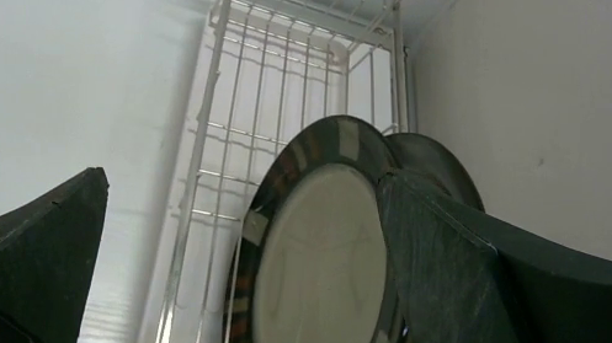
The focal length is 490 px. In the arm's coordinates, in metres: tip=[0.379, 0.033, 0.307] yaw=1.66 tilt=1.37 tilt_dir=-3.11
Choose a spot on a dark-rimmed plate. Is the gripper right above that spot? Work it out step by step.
Dark-rimmed plate: at (323, 301)
Spot straight below the gripper: (132, 308)
Offset right in the image ~ 0.106 m
Offset up in the image ~ -0.011 m
Image right, in the arm's axes = (cos(yaw), sin(yaw)) = (cos(1.66), sin(1.66)) = (-0.089, 0.996)
Image up, in the arm's axes = (-sin(yaw), cos(yaw)) = (-0.996, -0.089)
Move = offset right * image right + offset up * image up = 0.106 * (-0.089, 0.996) + (-0.011) * (-0.996, -0.089) = (0.002, 0.107) m
New position = tip + move = (0.379, 0.033) + (0.002, 0.107) = (0.381, 0.140) m
Distance to move = sqrt(0.002**2 + 0.107**2) = 0.107 m
Lined up (within 0.02 m)? 0.107 >= 0.02, so no
